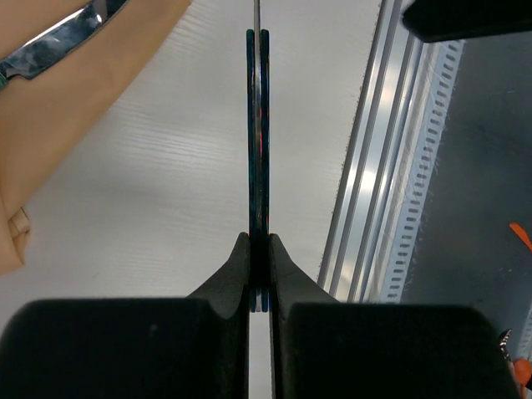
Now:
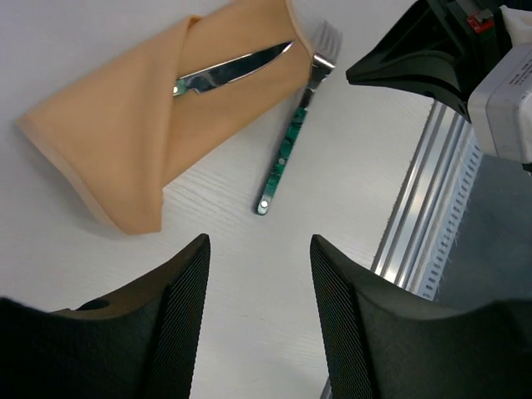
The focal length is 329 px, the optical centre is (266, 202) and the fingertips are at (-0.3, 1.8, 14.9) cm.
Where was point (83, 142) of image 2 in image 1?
out of view
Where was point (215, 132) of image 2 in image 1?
[68, 126]
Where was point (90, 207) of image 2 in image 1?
out of view
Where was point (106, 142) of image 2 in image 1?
out of view
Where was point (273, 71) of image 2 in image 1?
[130, 16]
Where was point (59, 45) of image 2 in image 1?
out of view
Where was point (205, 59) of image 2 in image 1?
[17, 31]
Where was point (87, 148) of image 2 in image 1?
out of view
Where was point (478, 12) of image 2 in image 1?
out of view
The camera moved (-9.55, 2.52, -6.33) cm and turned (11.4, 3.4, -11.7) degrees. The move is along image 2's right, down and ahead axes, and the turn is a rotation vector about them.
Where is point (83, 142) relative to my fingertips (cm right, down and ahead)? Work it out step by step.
Same point in image 1: out of view, so can't triangulate
Depth by eye ≈ 23.4 cm
Right of the camera ≈ -13.2 cm
Down from the camera ≈ -4.3 cm
Offset = (right, down, depth) − fingertips = (-13.2, -4.3, 23.4) − (-0.3, 1.8, 14.9) = (-12.9, -6.1, 8.5) cm
Between the fingers? no
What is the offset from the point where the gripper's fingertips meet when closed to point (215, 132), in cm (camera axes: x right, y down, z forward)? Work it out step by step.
Same point in image 1: (68, 126)
Lens distortion: small
Corrected for the turn = (68, 126) rotated by (-11.4, -3.4, 11.7) degrees = (62, 151)
Parallax in x = 62 − 215 = -153 px
Pixels from centre = 62 − 266 = -204 px
Depth = (focal length × move right − pixels from centre × move ahead) ÷ parallax = (329 × (-9.55) − (-204) × (-6.33)) ÷ (-153) = (-3141.95 − 1291.32) ÷ (-153) = -4433.27 ÷ (-153) = 29.0 cm
Right of the camera = (x − centre x) × depth ÷ focal length = (215 − 266) × 29.0 ÷ 329 = -4.5 cm
Down from the camera = (y − centre y) × depth ÷ focal length = (132 − 202) × 29.0 ÷ 329 = -6.2 cm
Offset = (right, down, depth) − fingertips = (-4.5, -6.2, 29.0) − (-0.3, 1.8, 14.9) = (-4.2, -8.0, 14.1) cm
Between the fingers? no
